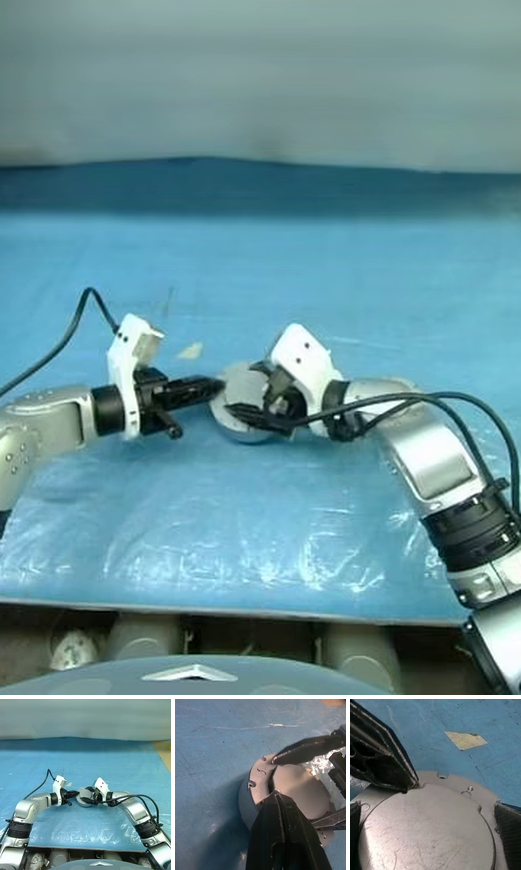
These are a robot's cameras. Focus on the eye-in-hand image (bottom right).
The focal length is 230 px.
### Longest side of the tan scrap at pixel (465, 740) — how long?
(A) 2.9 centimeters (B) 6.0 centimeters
A

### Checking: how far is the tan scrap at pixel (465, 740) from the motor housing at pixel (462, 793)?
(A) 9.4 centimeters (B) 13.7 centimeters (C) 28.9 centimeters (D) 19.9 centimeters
A

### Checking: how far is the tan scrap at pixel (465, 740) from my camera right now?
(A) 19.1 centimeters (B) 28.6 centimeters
A

